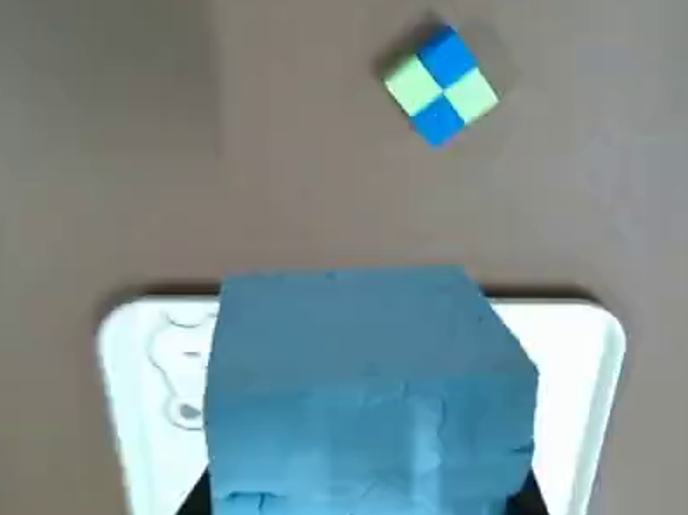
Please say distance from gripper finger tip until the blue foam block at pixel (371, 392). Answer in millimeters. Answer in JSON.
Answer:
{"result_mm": 49}
